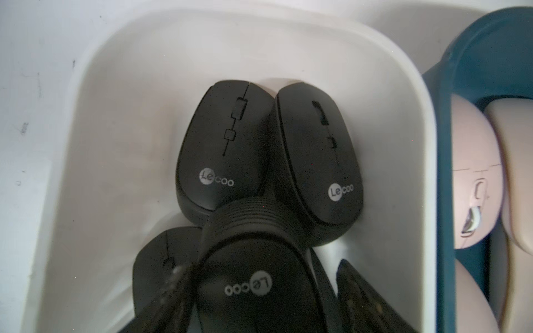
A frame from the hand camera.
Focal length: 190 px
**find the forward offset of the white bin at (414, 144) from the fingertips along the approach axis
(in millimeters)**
20

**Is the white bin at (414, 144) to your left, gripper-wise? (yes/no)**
No

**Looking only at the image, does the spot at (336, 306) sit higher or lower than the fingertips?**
Lower

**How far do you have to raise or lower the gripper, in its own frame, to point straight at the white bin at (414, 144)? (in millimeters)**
up 56

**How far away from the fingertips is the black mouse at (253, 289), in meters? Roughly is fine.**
0.02

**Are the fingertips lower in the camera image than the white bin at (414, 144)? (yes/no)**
Yes

